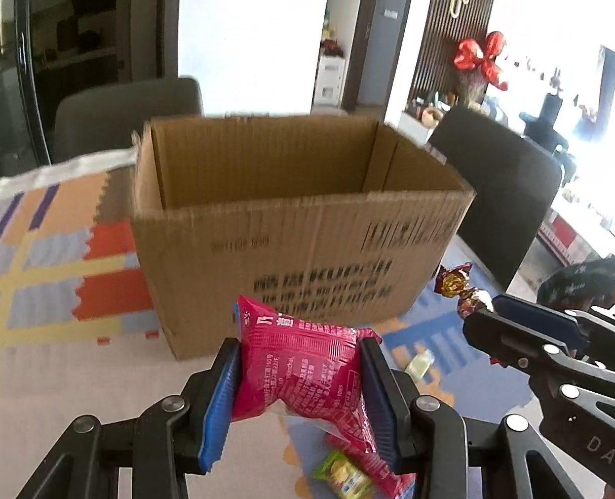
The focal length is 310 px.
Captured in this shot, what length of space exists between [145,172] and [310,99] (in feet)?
4.33

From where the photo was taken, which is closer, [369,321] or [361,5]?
[369,321]

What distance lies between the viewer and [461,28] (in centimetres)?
183.2

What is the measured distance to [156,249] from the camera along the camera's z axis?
149 mm

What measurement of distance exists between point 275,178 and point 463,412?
11.41 inches

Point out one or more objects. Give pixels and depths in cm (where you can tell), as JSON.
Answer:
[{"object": "pale green candy", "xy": [420, 361], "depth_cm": 25.5}, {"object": "patterned tablecloth", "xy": [25, 277]}, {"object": "open cardboard box", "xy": [298, 247], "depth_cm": 18.3}, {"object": "pink snack packet", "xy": [303, 373], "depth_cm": 9.9}, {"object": "green-yellow candy", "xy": [346, 474], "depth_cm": 17.3}]

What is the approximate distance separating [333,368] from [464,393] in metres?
0.22

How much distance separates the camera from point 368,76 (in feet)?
10.24

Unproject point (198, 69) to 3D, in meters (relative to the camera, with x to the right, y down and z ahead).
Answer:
(-0.435, -0.743, 1.065)

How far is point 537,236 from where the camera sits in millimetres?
1622

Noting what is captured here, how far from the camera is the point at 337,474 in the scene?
17.2 cm

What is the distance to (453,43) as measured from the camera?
193.2 centimetres

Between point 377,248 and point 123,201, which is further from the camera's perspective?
point 123,201

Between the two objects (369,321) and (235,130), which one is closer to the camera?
(235,130)

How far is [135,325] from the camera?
251 millimetres

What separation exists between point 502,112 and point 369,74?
1564mm

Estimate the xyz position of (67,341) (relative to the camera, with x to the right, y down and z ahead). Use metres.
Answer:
(-0.227, 0.084, 0.221)

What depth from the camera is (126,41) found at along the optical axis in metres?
1.03
